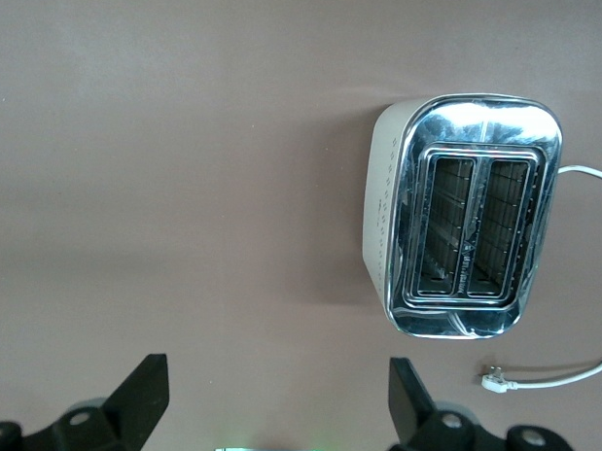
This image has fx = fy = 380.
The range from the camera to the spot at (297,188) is 531 mm.
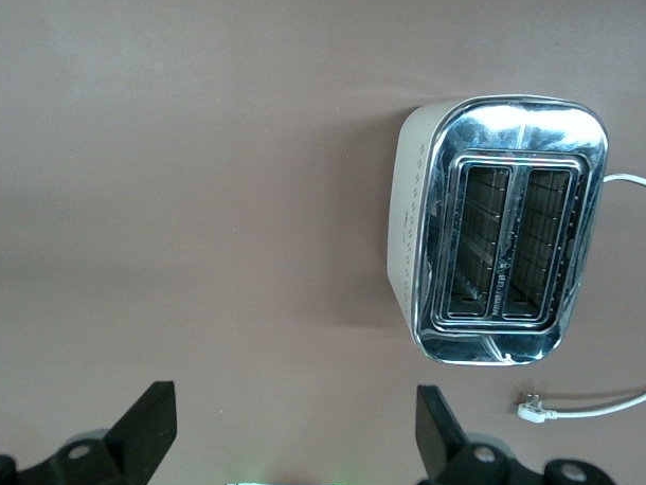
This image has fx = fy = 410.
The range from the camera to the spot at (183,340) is 583 mm.
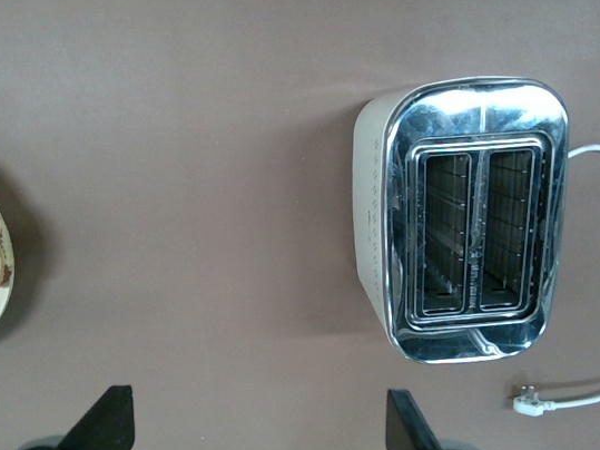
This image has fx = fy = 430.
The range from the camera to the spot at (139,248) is 536 mm.
